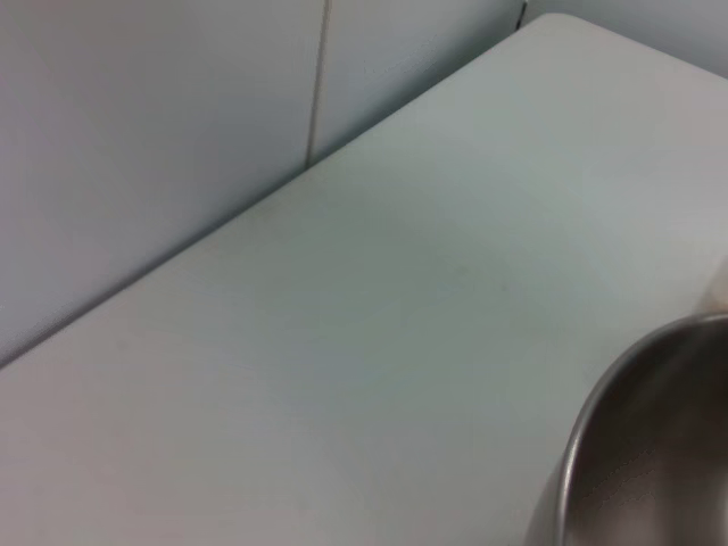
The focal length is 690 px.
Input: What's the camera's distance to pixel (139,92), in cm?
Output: 29.3cm
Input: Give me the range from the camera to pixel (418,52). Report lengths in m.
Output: 0.517m
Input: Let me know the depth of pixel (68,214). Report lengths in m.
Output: 0.297m
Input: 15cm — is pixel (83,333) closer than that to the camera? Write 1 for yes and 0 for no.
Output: 0
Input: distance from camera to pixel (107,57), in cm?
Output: 27.0cm
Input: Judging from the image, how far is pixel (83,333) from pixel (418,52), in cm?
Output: 32.1cm
